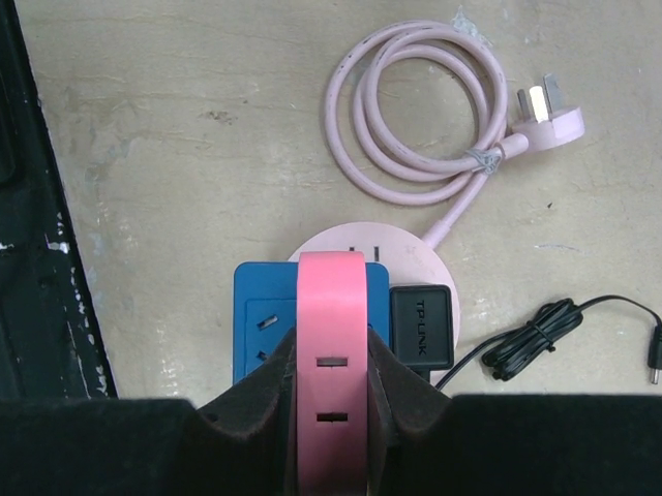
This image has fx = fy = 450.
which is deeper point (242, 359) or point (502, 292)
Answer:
point (502, 292)
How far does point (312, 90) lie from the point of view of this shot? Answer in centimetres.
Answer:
26.2 cm
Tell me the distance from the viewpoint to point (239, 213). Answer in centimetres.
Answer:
25.5 cm
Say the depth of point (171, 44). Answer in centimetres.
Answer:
25.6 cm
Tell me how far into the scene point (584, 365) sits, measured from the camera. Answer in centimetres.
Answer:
27.0 cm
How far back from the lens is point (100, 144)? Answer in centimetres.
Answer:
25.0 cm
